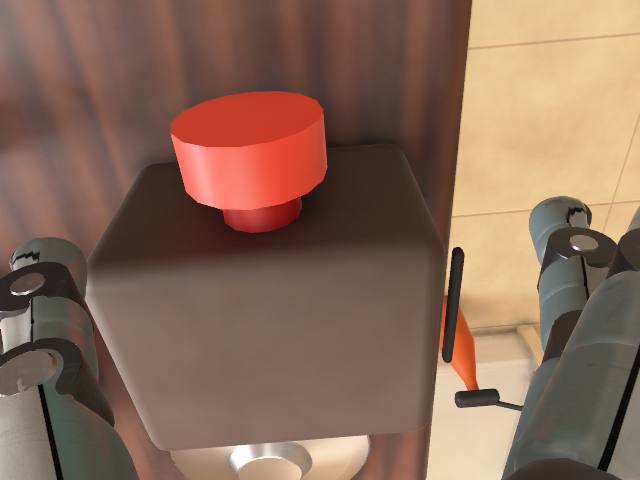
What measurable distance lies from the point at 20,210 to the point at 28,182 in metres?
0.017

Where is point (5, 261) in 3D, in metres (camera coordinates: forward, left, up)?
(0.246, 0.161, -0.011)

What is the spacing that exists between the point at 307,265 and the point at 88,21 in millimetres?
130

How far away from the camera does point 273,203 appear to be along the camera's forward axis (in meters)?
0.143

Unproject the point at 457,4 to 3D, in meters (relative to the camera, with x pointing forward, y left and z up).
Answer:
(0.187, -0.054, 0.092)

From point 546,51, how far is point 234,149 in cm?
103.8

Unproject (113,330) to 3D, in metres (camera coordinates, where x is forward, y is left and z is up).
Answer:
(0.160, 0.069, -0.030)

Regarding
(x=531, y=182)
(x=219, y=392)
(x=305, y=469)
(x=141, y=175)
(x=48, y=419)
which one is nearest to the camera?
(x=48, y=419)

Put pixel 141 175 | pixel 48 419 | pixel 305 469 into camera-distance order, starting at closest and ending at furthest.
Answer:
pixel 48 419
pixel 141 175
pixel 305 469

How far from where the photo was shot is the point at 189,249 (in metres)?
0.154

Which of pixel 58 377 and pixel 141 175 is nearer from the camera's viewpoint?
pixel 58 377

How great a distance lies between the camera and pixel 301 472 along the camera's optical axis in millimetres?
329

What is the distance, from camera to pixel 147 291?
15.1cm

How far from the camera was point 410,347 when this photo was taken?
0.171 metres

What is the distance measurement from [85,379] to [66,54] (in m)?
0.158

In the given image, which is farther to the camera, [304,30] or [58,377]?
[304,30]

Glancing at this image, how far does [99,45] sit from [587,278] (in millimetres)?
188

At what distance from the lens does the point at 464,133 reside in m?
1.071

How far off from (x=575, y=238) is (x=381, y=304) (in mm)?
69

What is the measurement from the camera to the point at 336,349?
0.556ft

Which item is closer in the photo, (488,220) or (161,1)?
(161,1)

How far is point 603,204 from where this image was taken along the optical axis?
3.912ft

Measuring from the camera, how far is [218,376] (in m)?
0.175
